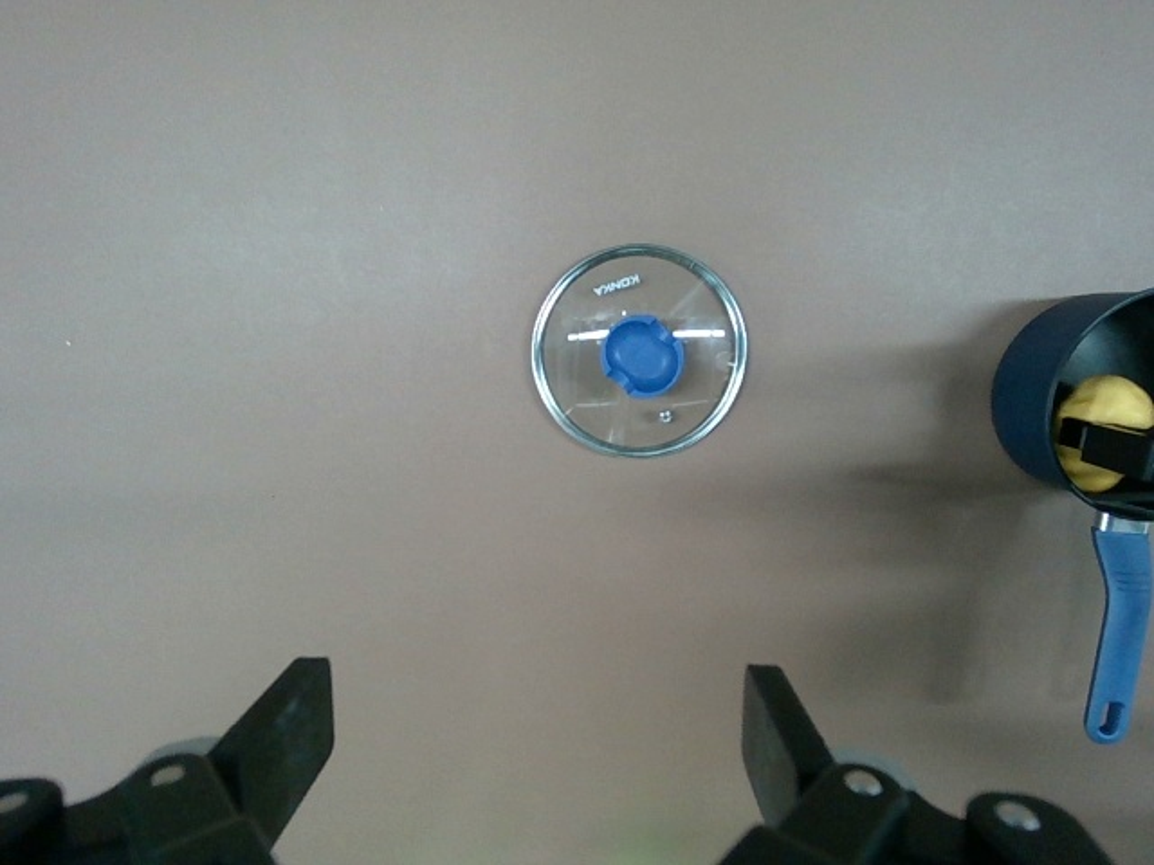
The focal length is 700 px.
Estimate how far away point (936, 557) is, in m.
0.602
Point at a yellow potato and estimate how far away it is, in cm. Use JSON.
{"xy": [1108, 400], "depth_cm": 51.0}
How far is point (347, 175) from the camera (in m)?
0.549
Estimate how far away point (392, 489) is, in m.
0.596
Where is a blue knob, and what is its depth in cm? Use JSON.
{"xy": [642, 355], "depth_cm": 51.4}
